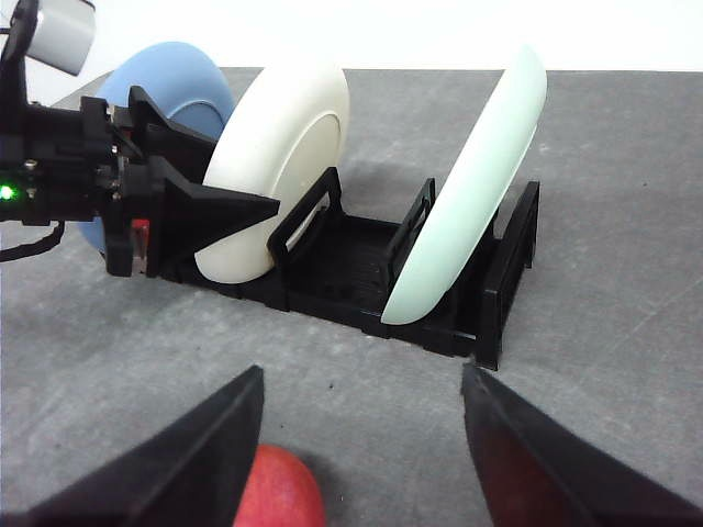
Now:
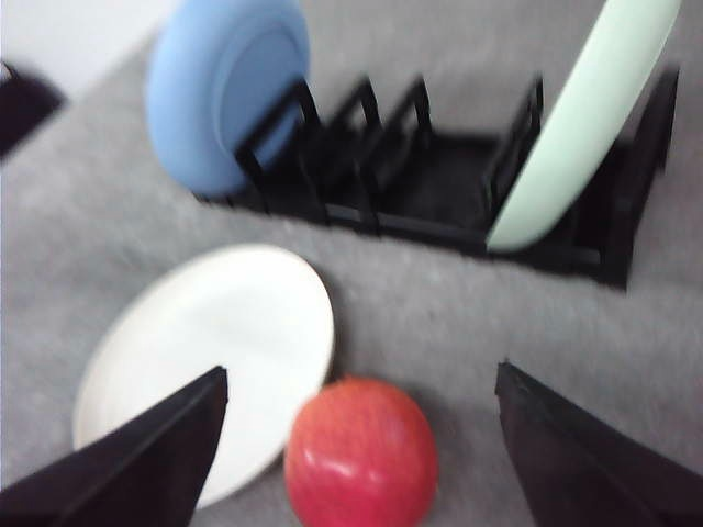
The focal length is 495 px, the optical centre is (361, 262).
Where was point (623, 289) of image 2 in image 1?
[494, 367]
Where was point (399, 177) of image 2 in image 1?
[310, 255]
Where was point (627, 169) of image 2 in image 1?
[495, 265]
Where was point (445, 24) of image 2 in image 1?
[360, 124]
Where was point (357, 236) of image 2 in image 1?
[267, 308]
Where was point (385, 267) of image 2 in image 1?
[290, 338]
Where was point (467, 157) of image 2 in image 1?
[372, 242]
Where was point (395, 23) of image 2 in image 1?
hidden
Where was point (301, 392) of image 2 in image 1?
hidden
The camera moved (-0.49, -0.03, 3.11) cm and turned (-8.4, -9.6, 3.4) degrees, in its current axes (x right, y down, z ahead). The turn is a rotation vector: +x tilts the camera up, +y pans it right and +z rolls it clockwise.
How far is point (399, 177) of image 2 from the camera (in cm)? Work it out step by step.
In image 1: (310, 255)
Lens distortion: small
Without the rotation = (310, 255) rotated by (8.4, 9.6, -3.4) degrees = (391, 182)
Parallax in x = 391 - 399 = -8 px, too small to triangulate
Estimated depth ≈ 41.5 cm
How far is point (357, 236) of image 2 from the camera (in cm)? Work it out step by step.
In image 1: (267, 308)
Lens distortion: small
Without the rotation = (267, 308) rotated by (8.4, 9.6, -3.4) degrees = (352, 238)
Parallax in x = 352 - 357 = -5 px, too small to triangulate
Estimated depth ≈ 41.1 cm
